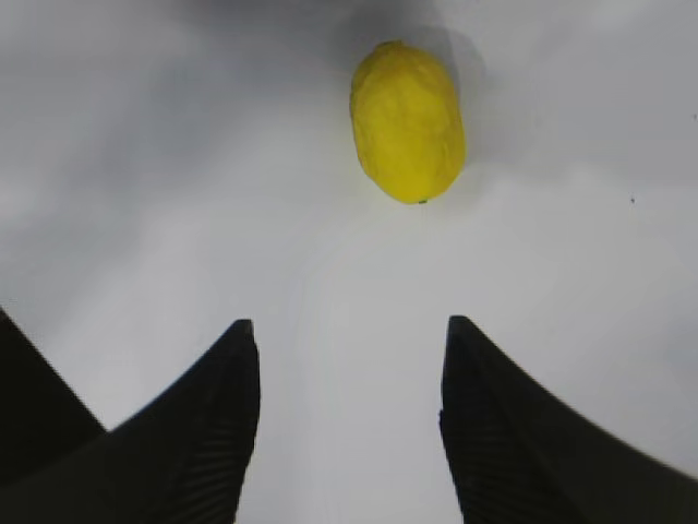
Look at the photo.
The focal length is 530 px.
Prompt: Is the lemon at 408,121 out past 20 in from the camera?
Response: No.

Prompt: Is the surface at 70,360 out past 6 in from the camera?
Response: Yes.

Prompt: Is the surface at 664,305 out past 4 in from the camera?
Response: Yes.

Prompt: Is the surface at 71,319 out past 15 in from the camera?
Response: No.

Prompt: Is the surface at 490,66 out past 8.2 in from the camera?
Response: Yes.

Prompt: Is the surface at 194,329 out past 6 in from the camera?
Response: Yes.

